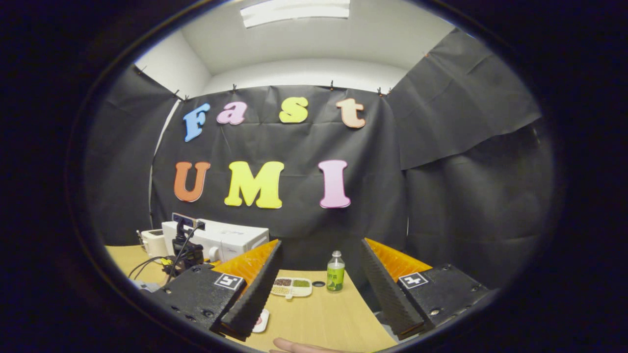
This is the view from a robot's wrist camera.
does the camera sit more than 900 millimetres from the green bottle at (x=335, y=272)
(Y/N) N
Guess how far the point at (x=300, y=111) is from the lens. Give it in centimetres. Approximately 92.9 centimetres
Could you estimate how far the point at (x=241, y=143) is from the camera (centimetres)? Approximately 86.1 centimetres
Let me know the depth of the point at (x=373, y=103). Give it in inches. Approximately 37.5 inches
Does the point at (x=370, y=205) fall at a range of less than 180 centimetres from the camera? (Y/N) Y
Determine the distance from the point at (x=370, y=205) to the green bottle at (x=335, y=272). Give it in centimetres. Approximately 46.2 centimetres
